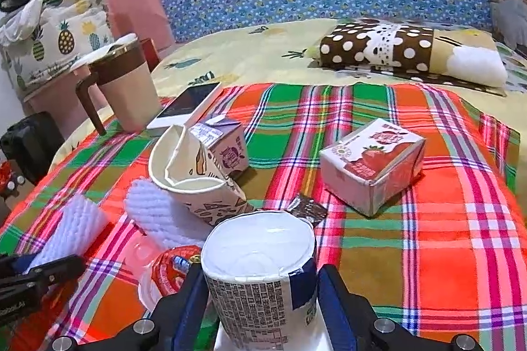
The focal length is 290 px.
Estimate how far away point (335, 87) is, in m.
0.331
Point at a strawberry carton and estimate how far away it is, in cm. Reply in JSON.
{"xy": [368, 166], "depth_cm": 18.5}
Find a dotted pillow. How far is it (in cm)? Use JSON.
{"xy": [463, 53], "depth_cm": 45.1}
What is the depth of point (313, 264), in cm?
10.7
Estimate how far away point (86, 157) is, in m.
0.374
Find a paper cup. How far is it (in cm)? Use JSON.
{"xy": [257, 258], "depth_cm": 10.7}
